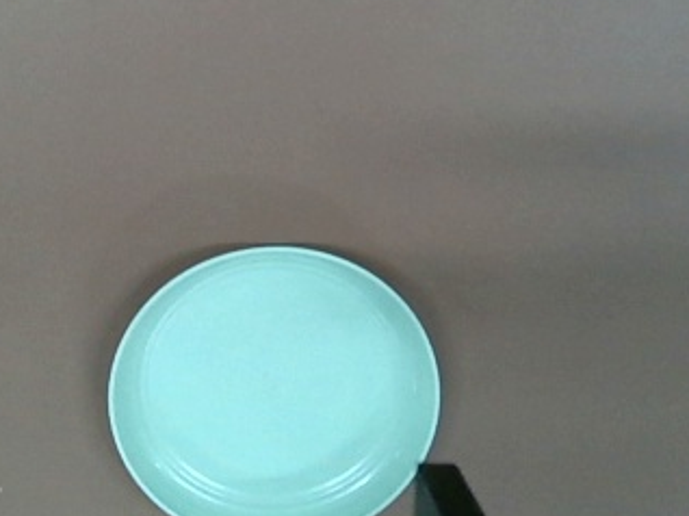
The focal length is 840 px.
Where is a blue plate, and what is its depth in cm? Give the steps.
Position in the image: (274, 395)
Edge pixels: (109, 396), (438, 396)
Span in pixels = 438 - 109 = 329 px
Physical span ~ 19.7 cm
Distance from the camera = focal length * physical span / span in pixels = 840 * 19.7 / 329 = 50.3 cm
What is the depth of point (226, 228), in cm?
50.1
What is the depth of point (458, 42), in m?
0.473
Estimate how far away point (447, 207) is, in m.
0.496
